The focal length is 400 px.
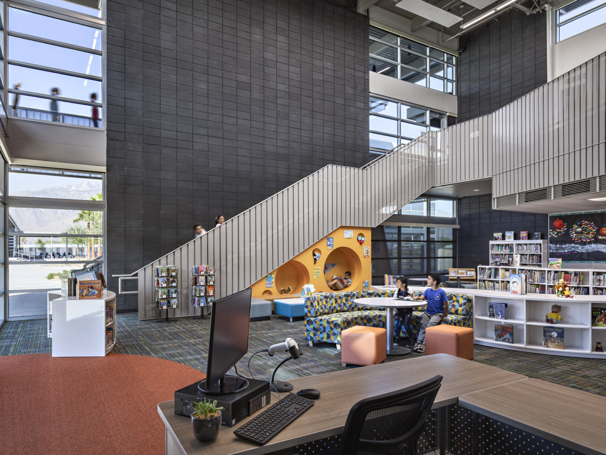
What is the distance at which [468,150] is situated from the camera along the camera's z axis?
38.1 feet

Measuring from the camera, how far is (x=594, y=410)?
7.11ft

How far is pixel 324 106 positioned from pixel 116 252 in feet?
25.3

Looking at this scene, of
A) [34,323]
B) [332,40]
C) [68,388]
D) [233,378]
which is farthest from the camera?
[332,40]

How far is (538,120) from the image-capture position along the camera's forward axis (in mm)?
9352

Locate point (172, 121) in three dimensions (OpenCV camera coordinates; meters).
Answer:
(-3.48, -2.82, 10.80)

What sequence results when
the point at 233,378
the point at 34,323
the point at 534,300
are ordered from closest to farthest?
the point at 233,378, the point at 534,300, the point at 34,323

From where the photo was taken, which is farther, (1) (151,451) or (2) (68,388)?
(2) (68,388)

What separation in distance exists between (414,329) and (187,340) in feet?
13.5

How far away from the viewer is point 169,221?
1061 centimetres

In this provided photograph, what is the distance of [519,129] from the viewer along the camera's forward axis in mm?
10000

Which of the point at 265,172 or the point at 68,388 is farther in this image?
the point at 265,172

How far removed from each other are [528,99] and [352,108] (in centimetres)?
565

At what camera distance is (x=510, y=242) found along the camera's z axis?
1304 cm

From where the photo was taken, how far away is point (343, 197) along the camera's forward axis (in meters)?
11.5

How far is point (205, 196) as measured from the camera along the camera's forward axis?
36.6 ft

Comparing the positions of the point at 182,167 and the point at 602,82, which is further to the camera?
the point at 182,167

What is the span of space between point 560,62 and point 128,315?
14528 millimetres

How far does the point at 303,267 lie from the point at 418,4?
8559 mm

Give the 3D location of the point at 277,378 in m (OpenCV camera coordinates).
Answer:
(-0.33, 1.93, 5.18)

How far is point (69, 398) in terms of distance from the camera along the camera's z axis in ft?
14.6

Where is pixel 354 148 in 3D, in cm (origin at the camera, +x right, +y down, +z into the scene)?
(177, -270, 1383)

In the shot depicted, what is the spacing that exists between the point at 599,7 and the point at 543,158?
20.3 feet
